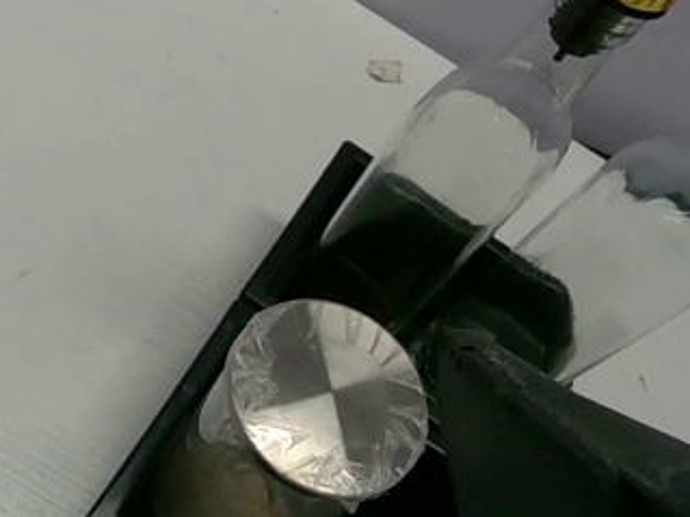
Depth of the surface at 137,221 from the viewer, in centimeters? 46.2 centimeters
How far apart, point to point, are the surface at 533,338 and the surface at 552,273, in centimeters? 4.0 centimeters
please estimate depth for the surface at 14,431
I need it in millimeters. 377 millimeters
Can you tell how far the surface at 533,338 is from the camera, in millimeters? 402 millimeters
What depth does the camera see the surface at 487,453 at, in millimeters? 124 millimeters
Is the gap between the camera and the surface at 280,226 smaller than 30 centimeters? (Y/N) N
